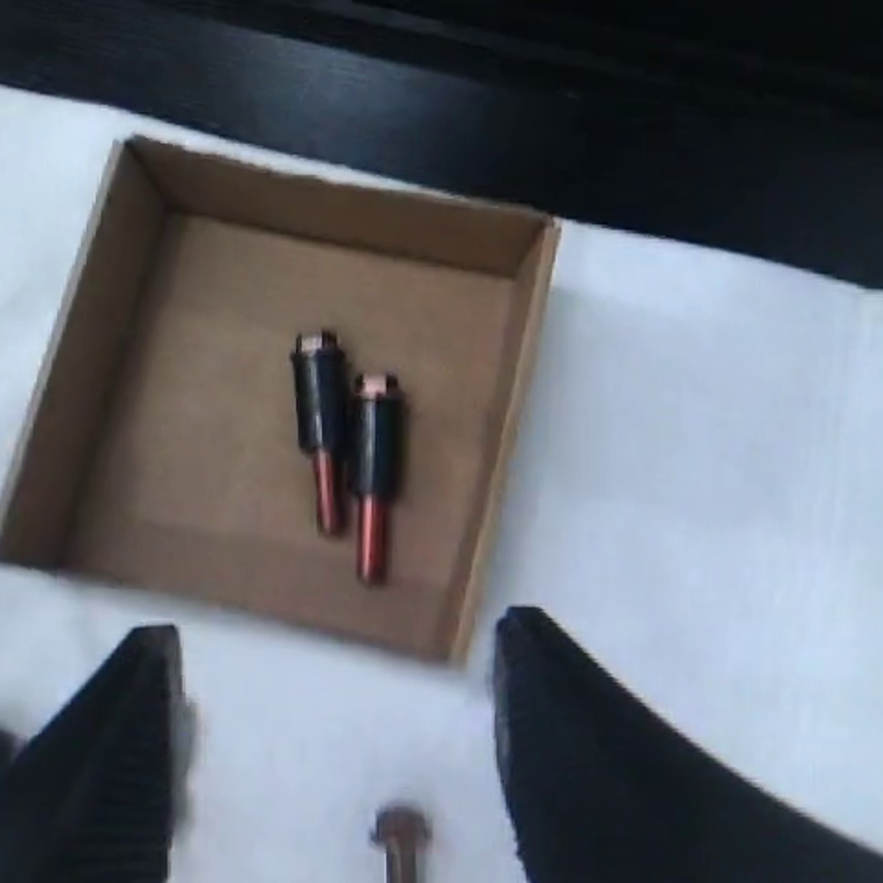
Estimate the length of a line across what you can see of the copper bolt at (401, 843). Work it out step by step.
Real size ≈ 1.6 cm
Edges: (376, 843), (427, 843)
Size in the image = 427 − 376 = 51 px
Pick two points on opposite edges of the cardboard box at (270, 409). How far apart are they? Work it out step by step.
Real size ≈ 14.0 cm
Edges: (227, 603), (322, 181)
Size in the image = √((322 − 227)² + (603 − 181)²) = 433 px
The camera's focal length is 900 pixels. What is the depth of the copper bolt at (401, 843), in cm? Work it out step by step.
Depth = focal length × real size ÷ size in the image = 900 × 1.6 ÷ 51 = 28.2 cm
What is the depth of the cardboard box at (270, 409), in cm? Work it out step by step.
Depth = focal length × real size ÷ size in the image = 900 × 14.0 ÷ 433 = 29.1 cm
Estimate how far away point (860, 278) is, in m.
0.316
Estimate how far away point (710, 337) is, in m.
0.302
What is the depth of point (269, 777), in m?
0.286
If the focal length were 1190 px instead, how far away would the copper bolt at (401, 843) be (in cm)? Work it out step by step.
Depth = focal length × real size ÷ size in the image = 1190 × 1.6 ÷ 51 = 37.3 cm
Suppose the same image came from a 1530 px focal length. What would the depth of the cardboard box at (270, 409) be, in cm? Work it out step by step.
Depth = focal length × real size ÷ size in the image = 1530 × 14.0 ÷ 433 = 49.5 cm
